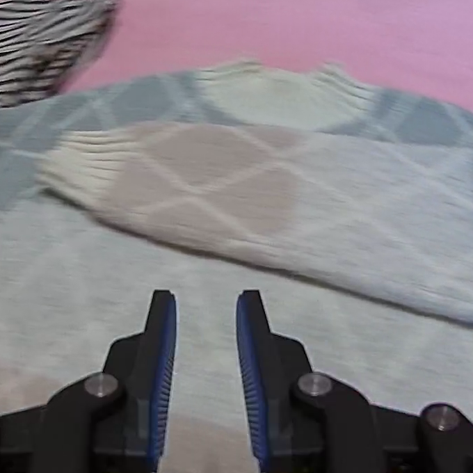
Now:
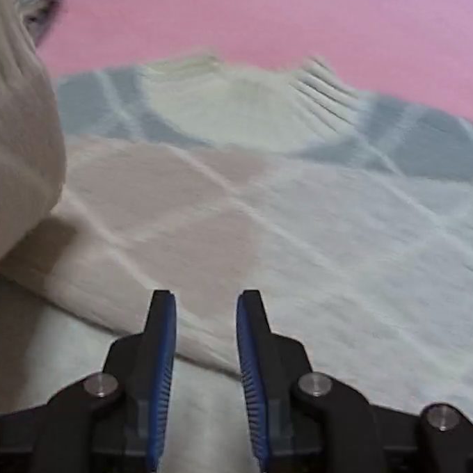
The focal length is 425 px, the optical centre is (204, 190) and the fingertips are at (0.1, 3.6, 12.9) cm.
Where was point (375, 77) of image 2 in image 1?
[377, 74]
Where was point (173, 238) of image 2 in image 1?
[235, 187]
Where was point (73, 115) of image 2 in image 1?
[147, 107]
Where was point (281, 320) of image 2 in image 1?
[317, 235]
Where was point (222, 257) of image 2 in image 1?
[272, 197]
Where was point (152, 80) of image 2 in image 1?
[206, 81]
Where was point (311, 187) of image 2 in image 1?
[334, 151]
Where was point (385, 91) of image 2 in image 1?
[385, 84]
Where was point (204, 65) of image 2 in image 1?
[246, 69]
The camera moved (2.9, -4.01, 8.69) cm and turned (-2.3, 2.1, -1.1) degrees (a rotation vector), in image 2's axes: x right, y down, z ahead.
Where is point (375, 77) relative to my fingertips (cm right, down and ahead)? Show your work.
Same point in image 1: (377, 74)
Lens distortion: too large to triangulate
Estimated depth ≈ 30.2 cm
Right of the camera ≈ 13.2 cm
Down from the camera ≈ -8.7 cm
Offset = (right, down, depth) - fingertips = (13.2, -8.7, 30.2) - (0.1, 3.6, 12.9) = (13.1, -12.3, 17.3) cm
Between the fingers? no
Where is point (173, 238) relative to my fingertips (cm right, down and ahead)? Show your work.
Same point in image 1: (235, 187)
Lens distortion: small
With the camera's turn undone = (235, 187) rotated by (2.3, -2.1, 1.1) degrees = (220, 170)
Parallax in y = 170 - 238 = -68 px
Pixels from centre = 170 - 190 = -20 px
Depth = (focal length · move down - pixels from centre · move ahead) / parallax = (425 · (-4.01) - (-20) · 8.69) / (-68) = (-1704.25 - (-173.8)) / (-68) = -1530.45 / (-68) = 22.5 cm
Right of the camera = (x - centre x) · depth / focal length = (173 - 204) · 22.5 / 425 = -1.6 cm
Down from the camera = (y - centre y) · depth / focal length = (238 - 190) · 22.5 / 425 = 2.5 cm
Offset = (right, down, depth) - fingertips = (-1.6, 2.5, 22.5) - (0.1, 3.6, 12.9) = (-1.7, -1.1, 9.6) cm
Between the fingers? no
